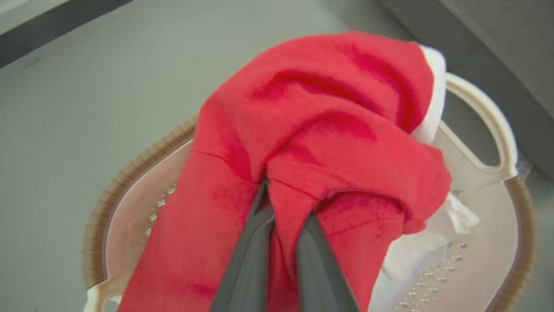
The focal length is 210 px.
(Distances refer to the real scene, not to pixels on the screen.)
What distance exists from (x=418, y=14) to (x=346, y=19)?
5.28 inches

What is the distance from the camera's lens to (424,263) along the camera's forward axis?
7.80 inches

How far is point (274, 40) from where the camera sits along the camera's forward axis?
35.9 centimetres

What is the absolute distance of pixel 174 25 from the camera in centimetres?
35.5

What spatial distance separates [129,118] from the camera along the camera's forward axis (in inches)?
12.12

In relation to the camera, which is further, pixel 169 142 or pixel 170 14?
pixel 170 14

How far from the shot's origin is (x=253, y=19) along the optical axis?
36.9 centimetres

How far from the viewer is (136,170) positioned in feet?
0.488

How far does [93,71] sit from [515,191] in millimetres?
529

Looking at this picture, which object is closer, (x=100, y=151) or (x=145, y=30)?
(x=100, y=151)

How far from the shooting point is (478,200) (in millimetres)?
171

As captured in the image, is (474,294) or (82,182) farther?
(82,182)

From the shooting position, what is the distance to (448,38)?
27.0 centimetres

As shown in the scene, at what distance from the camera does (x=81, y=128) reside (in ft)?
0.980

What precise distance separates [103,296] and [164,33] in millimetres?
386

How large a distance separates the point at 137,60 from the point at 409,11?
42.0 centimetres

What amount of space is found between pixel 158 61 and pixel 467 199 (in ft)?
1.436

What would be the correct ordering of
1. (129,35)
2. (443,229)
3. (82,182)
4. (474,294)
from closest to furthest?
(474,294), (443,229), (82,182), (129,35)

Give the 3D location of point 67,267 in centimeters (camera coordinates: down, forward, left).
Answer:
(12.8, 25.2, 26.5)

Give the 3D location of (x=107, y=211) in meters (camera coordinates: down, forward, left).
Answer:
(0.032, 0.144, 0.119)

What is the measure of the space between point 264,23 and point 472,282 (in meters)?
0.438

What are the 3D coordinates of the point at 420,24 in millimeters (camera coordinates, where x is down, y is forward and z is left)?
(-201, 292, -203)

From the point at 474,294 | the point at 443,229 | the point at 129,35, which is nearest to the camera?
the point at 474,294
